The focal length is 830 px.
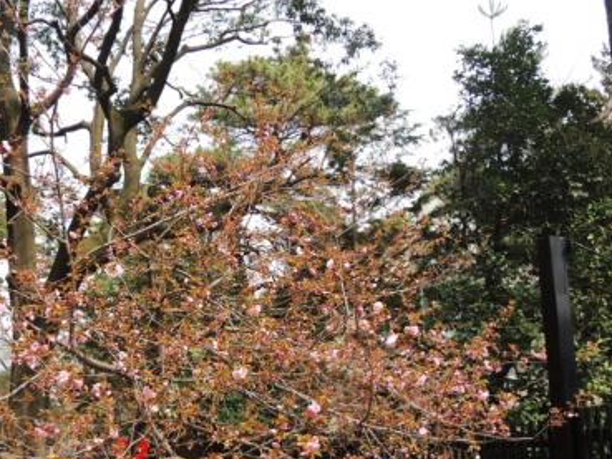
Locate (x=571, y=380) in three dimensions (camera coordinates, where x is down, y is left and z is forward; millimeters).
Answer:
(1145, -1986, 6396)

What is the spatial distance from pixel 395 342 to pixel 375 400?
892 mm

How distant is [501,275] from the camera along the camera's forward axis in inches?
505

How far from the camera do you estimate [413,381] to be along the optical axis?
762 cm

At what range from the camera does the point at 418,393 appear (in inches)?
304

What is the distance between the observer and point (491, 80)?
14407mm

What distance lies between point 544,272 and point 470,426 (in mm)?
1937

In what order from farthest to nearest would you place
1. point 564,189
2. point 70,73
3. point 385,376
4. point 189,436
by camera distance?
point 564,189, point 70,73, point 189,436, point 385,376

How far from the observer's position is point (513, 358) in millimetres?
10622

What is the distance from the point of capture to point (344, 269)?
858cm

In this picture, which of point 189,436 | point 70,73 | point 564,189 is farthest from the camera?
point 564,189

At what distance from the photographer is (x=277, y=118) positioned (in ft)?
38.4

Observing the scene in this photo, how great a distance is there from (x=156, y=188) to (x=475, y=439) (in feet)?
25.8

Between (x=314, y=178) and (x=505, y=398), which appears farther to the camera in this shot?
(x=314, y=178)

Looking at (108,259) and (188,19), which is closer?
(108,259)

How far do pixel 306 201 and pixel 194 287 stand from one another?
4739 millimetres

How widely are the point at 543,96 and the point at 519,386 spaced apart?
17.8ft

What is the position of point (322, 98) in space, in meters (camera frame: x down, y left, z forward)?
(-2.53, -0.30, 16.55)

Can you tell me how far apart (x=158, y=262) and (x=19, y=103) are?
6350 millimetres

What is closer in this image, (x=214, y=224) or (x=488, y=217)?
(x=214, y=224)

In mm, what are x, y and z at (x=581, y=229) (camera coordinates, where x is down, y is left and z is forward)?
(26, -3868, 12233)

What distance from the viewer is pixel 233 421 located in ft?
26.0

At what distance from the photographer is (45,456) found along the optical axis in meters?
7.15
